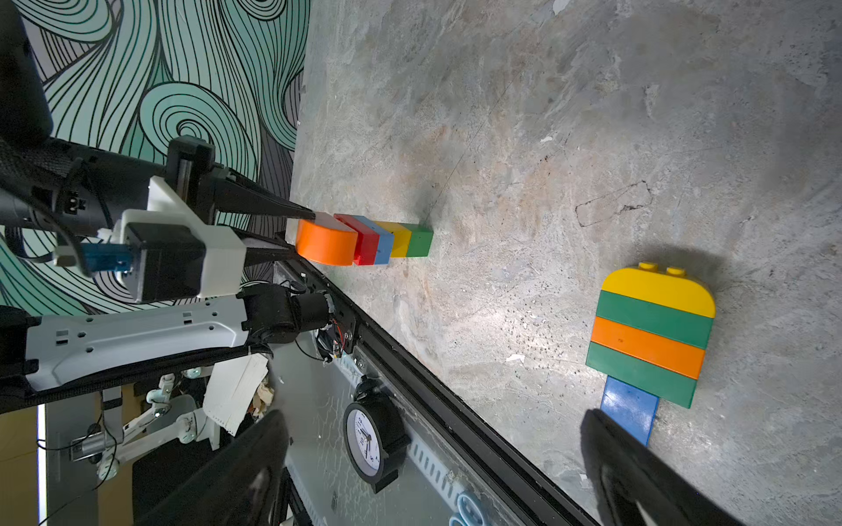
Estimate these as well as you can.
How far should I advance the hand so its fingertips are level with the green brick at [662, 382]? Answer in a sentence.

Along the gripper's pointing direction, the green brick at [662, 382] lies ahead of the fingertips by 83 millimetres.

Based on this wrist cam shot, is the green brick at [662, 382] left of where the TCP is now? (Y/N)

N.

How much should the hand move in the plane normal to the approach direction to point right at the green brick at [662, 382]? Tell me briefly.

You'd move 156 millimetres right and 70 millimetres down.

